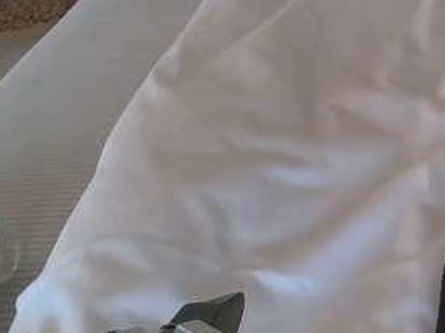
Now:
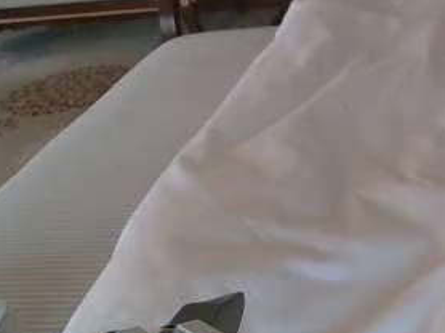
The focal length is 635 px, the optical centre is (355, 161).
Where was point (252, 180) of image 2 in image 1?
[227, 92]
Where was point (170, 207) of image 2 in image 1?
[149, 121]
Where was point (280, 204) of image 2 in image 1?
[256, 115]
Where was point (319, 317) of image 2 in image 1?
[297, 220]
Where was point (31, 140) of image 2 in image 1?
out of view
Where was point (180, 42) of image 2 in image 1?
out of view
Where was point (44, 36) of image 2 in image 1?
out of view
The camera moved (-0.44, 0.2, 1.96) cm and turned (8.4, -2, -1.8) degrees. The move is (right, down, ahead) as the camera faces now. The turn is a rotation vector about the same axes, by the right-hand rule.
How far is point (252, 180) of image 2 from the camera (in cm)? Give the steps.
Same point in image 1: (227, 92)
Lens distortion: small
Corrected for the turn = (227, 92) rotated by (-8.4, 2, 1.8) degrees = (251, 182)
Parallax in y = 182 - 180 = 2 px, too small to triangulate
Depth by eye: about 51.1 cm
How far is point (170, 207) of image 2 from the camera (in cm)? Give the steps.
Same point in image 1: (149, 121)
Lens distortion: small
Corrected for the turn = (149, 121) rotated by (-8.4, 2, 1.8) degrees = (173, 208)
Parallax in x = 173 - 170 = 3 px, too small to triangulate
Depth by eye: about 47.2 cm
